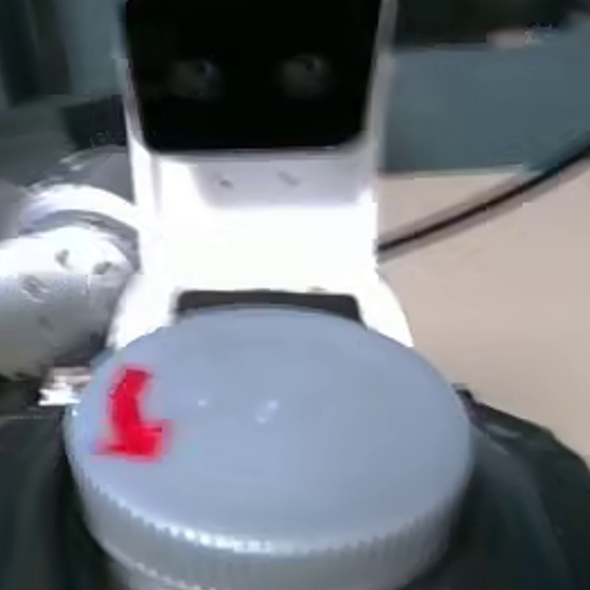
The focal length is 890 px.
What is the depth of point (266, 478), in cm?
10.1
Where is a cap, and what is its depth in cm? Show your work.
Pixel: (266, 437)
Endpoints: (70, 461), (474, 461)
Size in the image = 474 - 70 = 404 px
Physical size: about 4.7 cm
Distance from the camera = focal length * physical size / size in the image = 890 * 4.7 / 404 = 10.4 cm
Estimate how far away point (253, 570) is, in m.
0.092
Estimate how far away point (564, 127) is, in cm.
121.0
